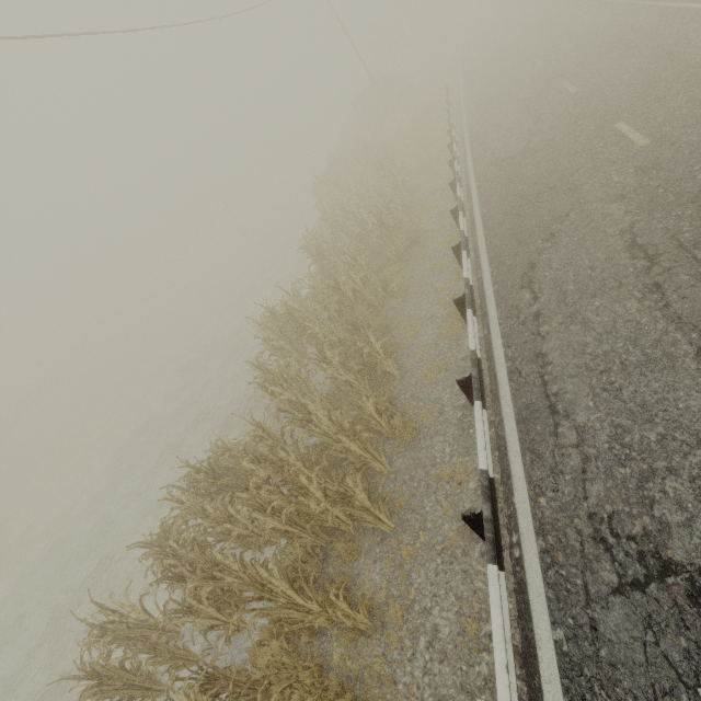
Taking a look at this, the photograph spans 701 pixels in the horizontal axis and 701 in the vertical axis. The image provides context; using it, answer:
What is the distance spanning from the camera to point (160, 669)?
259 inches

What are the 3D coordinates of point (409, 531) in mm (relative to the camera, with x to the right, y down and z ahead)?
(863, 2669, 5160)

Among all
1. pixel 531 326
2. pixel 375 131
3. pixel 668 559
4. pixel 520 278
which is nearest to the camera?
pixel 668 559

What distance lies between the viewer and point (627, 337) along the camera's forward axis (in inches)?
193

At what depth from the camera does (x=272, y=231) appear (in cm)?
3209

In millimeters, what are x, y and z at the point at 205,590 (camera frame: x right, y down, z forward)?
(-2397, 3971, 5789)

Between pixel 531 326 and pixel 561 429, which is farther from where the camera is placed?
pixel 531 326

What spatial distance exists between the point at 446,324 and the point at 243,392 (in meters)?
7.76

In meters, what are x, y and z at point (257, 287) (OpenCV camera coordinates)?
(-5.71, -3.88, 21.61)

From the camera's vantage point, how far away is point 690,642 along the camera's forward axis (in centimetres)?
288

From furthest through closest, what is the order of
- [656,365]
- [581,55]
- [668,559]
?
1. [581,55]
2. [656,365]
3. [668,559]

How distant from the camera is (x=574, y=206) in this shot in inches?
298

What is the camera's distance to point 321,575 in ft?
18.2

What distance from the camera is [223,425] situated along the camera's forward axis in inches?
458

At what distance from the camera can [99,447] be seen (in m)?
19.2

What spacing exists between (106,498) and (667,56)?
23.2 m

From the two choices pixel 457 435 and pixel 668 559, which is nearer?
pixel 668 559

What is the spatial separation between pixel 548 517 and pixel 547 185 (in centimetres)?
811

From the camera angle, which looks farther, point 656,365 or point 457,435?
point 457,435

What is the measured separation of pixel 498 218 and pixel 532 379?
5548 millimetres

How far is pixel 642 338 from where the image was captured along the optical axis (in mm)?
4770
